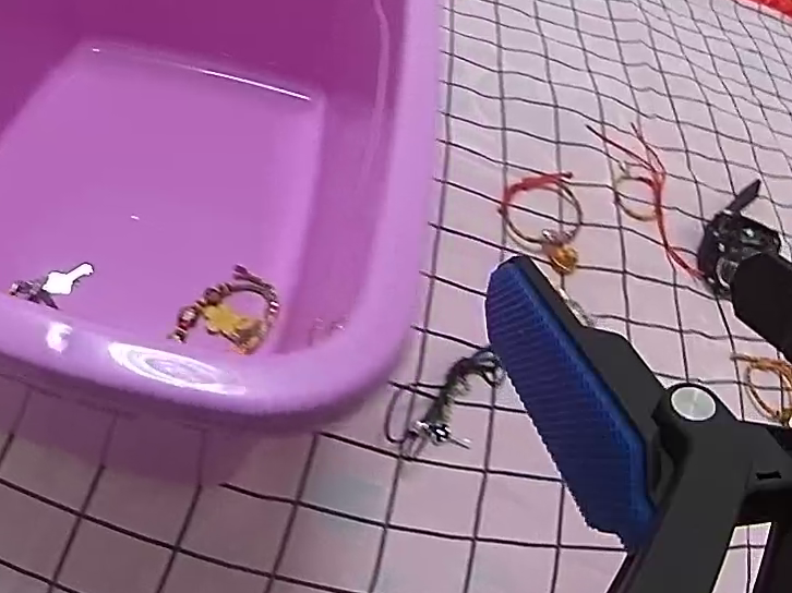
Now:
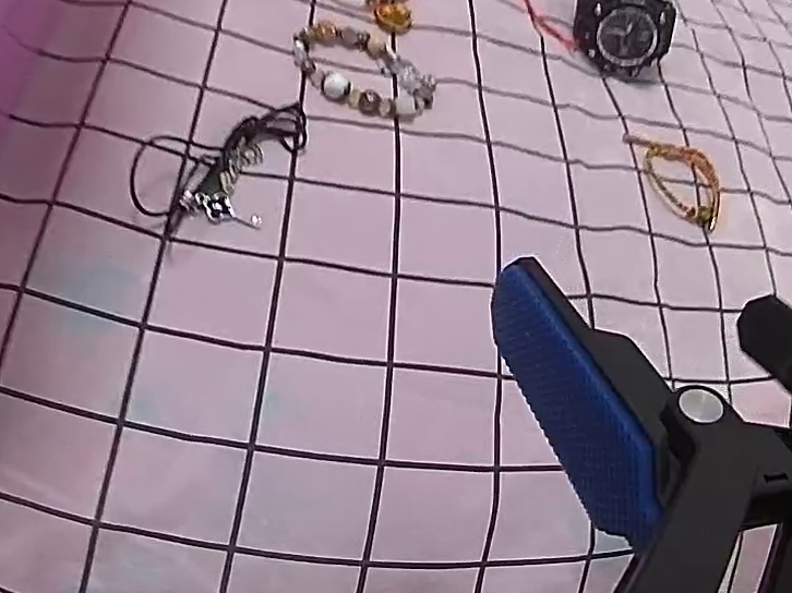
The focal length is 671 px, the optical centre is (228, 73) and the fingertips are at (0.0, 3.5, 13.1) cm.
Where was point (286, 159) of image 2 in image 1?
[487, 391]
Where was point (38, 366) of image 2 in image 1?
[308, 559]
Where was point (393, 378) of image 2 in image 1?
[559, 556]
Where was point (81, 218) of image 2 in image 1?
[340, 445]
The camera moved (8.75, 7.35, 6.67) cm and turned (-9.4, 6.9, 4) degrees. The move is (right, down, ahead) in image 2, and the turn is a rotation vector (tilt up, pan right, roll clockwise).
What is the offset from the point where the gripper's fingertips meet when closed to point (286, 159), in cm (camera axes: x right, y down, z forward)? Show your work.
Match in image 1: (487, 391)
Lens distortion: too large to triangulate
Estimated depth ≈ 29.5 cm
Right of the camera = (x - centre x) × depth / focal length = (286 - 228) × 29.5 / 671 = 2.5 cm
Down from the camera = (y - centre y) × depth / focal length = (159 - 73) × 29.5 / 671 = 3.8 cm
From the fingertips = (right, down, depth) - fingertips = (2.5, 3.8, 29.5) - (0.0, 3.5, 13.1) = (2.5, 0.3, 16.4) cm
Would closing now pinch that exact spot? no
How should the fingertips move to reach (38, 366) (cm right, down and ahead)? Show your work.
Match in image 1: (308, 559)
Lens distortion: too large to triangulate
Estimated depth ≈ 21.9 cm
Right of the camera ≈ -6.8 cm
Down from the camera ≈ 10.6 cm
From the fingertips = (right, down, depth) - fingertips = (-6.8, 10.6, 21.9) - (0.0, 3.5, 13.1) = (-6.8, 7.1, 8.8) cm
Would closing now pinch that exact spot? no
